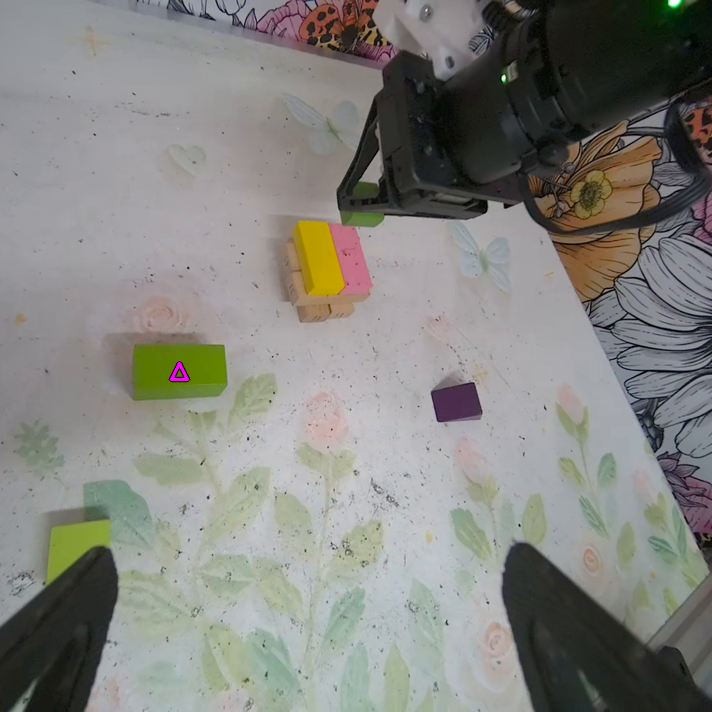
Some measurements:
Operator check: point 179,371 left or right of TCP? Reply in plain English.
To reach point 179,371, the hand has to go left.
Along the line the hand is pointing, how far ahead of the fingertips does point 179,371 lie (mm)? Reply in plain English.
The gripper's remaining advance to be level with point 179,371 is 173 mm.
